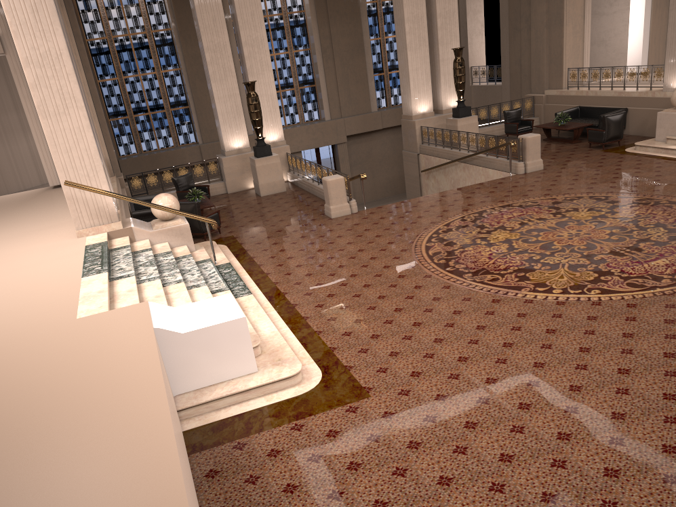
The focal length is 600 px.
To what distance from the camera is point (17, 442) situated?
4.19 metres

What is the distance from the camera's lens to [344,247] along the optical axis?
10765 millimetres

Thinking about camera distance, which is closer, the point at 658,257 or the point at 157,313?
the point at 157,313

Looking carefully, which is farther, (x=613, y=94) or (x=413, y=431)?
(x=613, y=94)

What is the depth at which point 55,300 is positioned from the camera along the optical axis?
7.12m

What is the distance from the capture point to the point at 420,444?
506 centimetres

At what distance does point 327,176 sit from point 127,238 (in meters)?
4.54

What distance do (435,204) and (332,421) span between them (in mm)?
7860

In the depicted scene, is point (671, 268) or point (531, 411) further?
point (671, 268)

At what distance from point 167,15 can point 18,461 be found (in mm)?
21302

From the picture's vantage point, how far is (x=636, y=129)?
650 inches

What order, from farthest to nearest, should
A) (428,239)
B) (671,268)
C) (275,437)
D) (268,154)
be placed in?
(268,154) > (428,239) > (671,268) > (275,437)

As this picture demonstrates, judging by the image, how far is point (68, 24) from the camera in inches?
566

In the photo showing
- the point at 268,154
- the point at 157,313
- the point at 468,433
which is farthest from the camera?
the point at 268,154

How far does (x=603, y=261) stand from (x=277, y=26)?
18.7m

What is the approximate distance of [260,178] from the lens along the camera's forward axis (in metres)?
15.8

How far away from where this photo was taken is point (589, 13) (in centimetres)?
1990

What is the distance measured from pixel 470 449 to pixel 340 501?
1209mm

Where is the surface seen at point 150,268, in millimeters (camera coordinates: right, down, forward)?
(-2748, 217, 8765)

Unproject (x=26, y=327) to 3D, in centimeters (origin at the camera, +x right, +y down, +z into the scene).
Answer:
(-336, 79, 640)

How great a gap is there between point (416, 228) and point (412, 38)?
29.1 feet

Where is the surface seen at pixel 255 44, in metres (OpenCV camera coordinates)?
(-2.18, -5.52, 16.58)

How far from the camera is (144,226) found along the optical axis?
1070 centimetres
